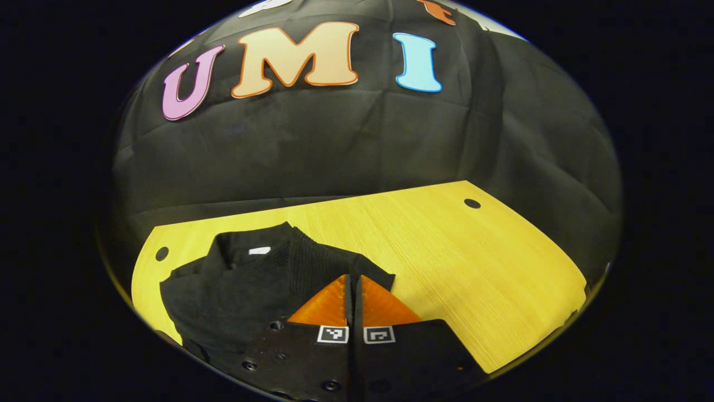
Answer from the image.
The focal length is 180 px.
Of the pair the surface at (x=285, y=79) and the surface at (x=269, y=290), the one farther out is the surface at (x=285, y=79).
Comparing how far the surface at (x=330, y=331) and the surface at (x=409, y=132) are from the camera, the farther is the surface at (x=409, y=132).
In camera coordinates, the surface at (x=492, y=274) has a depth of 21.1 centimetres.
